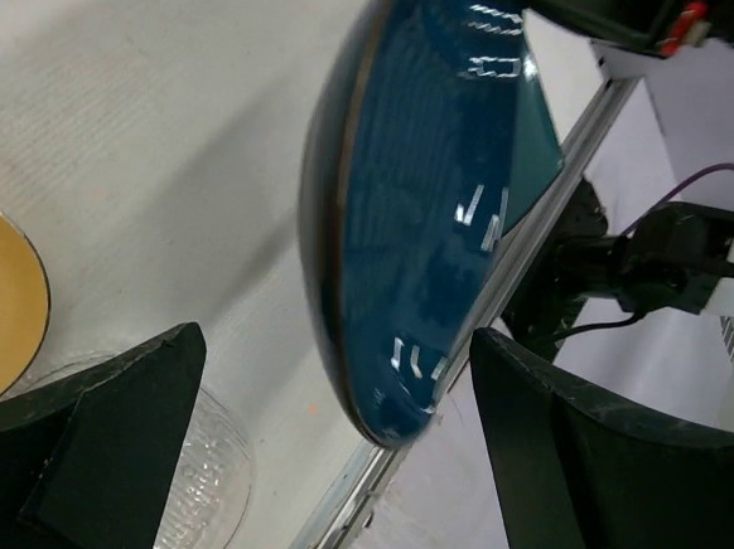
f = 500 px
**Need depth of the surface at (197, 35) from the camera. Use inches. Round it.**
11 inches

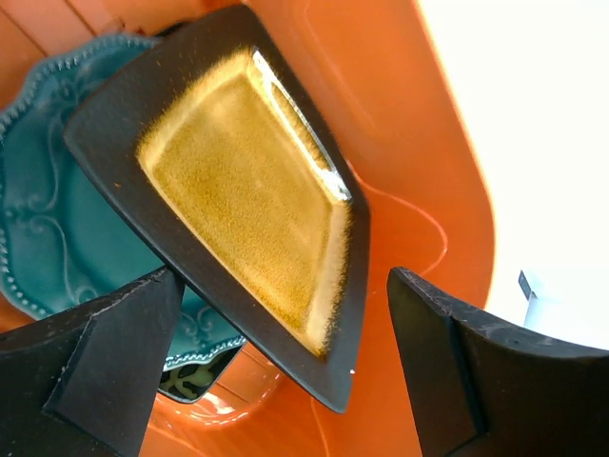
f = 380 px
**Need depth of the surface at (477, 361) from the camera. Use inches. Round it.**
3 inches

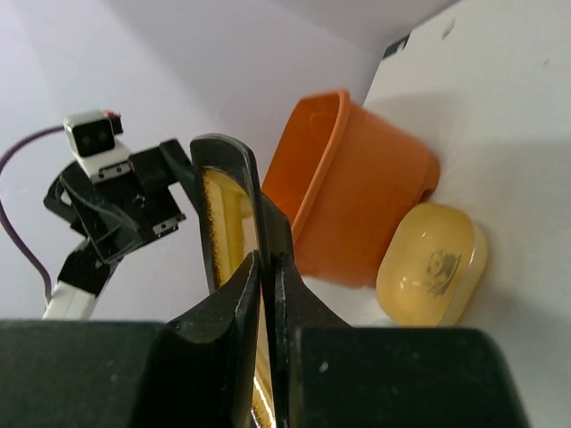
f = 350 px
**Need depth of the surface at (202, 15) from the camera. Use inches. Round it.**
31 inches

